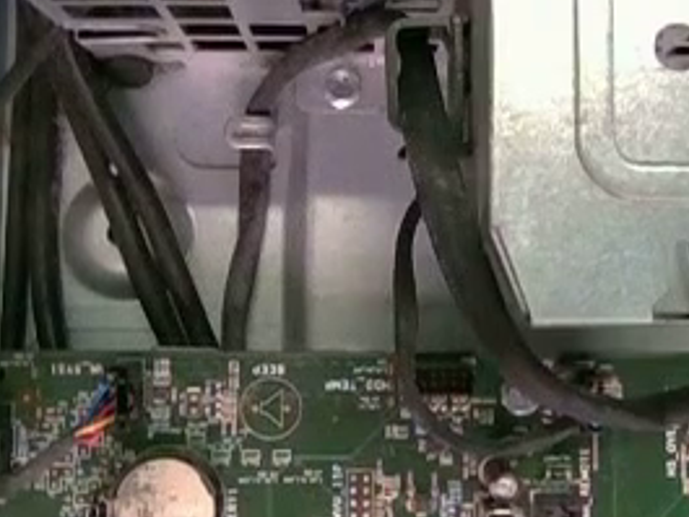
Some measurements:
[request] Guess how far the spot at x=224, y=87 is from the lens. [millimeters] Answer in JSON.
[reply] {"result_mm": 231}
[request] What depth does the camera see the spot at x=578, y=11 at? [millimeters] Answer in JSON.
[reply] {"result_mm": 131}
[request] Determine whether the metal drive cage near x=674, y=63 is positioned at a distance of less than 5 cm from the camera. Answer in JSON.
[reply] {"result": false}
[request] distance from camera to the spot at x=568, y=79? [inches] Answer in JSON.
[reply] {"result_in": 5}
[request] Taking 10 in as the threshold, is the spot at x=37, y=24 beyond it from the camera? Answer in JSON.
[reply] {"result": false}
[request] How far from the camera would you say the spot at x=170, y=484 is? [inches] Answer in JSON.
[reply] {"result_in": 8}
